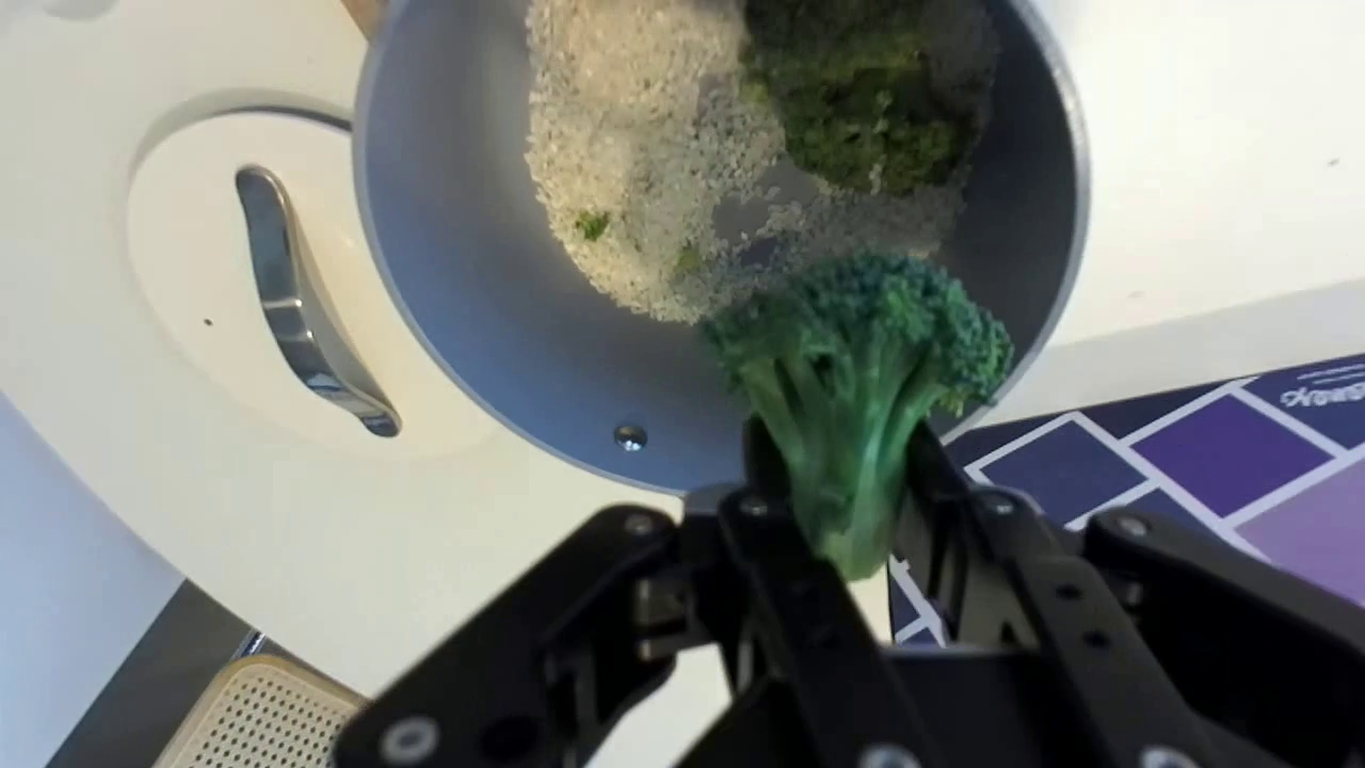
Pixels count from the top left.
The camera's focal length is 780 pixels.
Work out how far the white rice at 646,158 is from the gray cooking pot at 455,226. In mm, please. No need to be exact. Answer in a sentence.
The 3D distance between the white rice at 646,158 and the gray cooking pot at 455,226 comes to 85 mm.
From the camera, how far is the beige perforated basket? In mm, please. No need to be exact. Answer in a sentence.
The camera sees the beige perforated basket at a depth of 1066 mm.
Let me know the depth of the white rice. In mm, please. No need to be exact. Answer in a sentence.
The distance from the camera to the white rice comes out to 315 mm.
